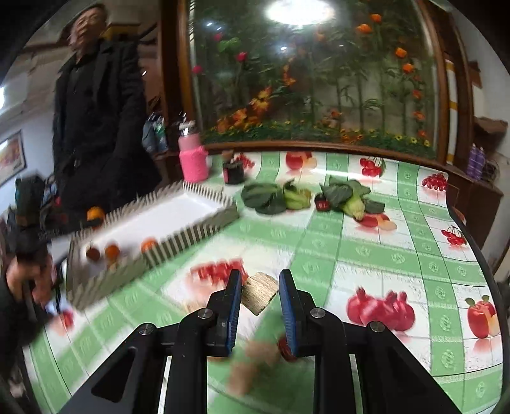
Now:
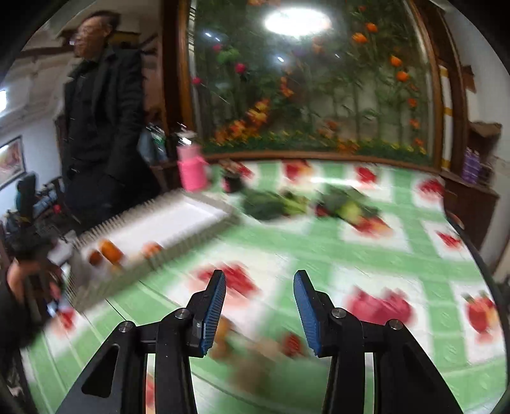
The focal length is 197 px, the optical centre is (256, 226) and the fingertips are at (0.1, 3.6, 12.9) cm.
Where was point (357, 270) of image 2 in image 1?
[358, 267]
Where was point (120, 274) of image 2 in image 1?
[118, 271]
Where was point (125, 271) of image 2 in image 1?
[123, 268]
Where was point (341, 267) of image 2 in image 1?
[341, 264]
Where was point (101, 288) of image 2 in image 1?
[99, 285]
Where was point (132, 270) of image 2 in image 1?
[130, 267]
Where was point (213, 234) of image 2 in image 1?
[213, 228]
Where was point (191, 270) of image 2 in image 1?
[190, 266]
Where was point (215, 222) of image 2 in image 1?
[215, 216]
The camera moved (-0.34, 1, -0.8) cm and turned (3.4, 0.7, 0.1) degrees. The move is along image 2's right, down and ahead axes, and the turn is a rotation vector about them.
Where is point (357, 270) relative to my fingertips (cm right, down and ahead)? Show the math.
Match in image 1: (358, 267)
Lens distortion: too large to triangulate
Estimated depth ≈ 24.1 cm
Right of the camera ≈ 13.9 cm
Down from the camera ≈ 6.1 cm
Offset = (right, down, depth) - fingertips = (13.9, 6.1, 24.1) - (0.1, 3.6, 12.9) = (13.8, 2.5, 11.2) cm
Is that point where the fingertips would close? no
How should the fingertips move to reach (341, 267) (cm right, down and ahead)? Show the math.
Match in image 1: (341, 264)
Lens distortion: small
With the camera's turn undone = (341, 264) rotated by (-3.4, -0.7, -0.1) degrees = (339, 276)
Disparity in y = 276 - 267 = 9 px, too small to triangulate
Estimated depth ≈ 25.1 cm
Right of the camera ≈ 11.7 cm
Down from the camera ≈ 5.7 cm
Offset = (right, down, depth) - fingertips = (11.7, 5.7, 25.1) - (0.1, 3.6, 12.9) = (11.6, 2.1, 12.2) cm
Is that point where the fingertips would close? no
